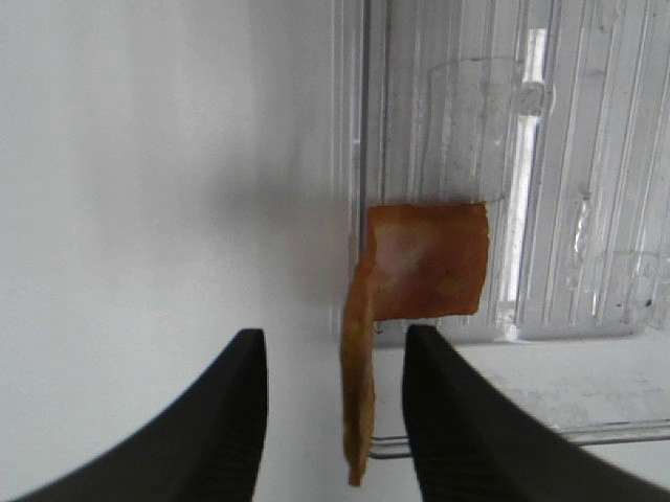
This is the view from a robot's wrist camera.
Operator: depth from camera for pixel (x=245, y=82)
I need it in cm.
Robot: The depth is 16.7cm.
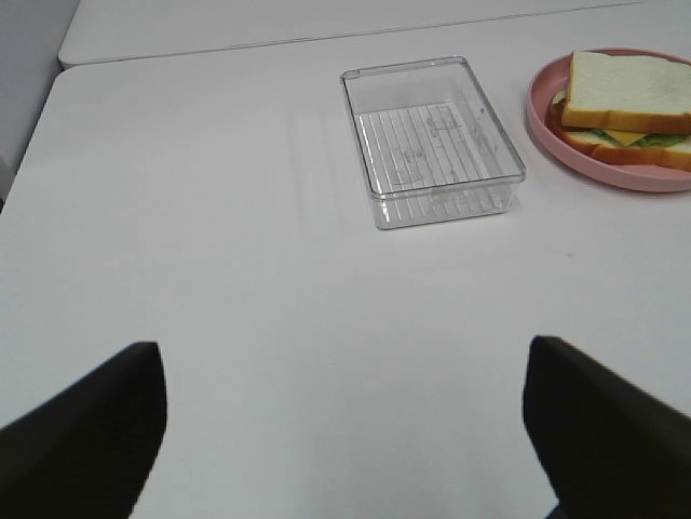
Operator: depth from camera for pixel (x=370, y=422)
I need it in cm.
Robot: The depth is 36.1cm.
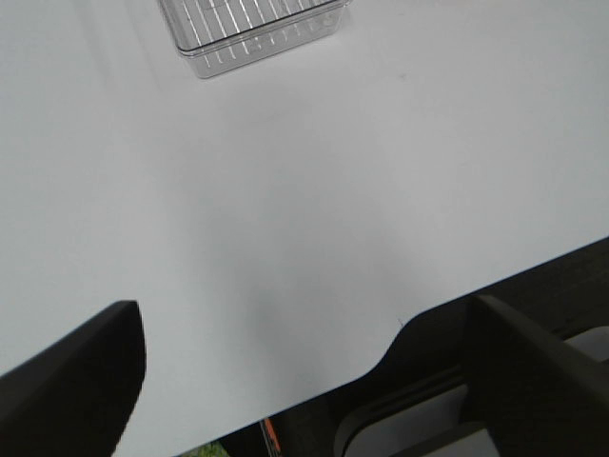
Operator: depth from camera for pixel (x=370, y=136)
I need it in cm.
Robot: The depth is 36.4cm.
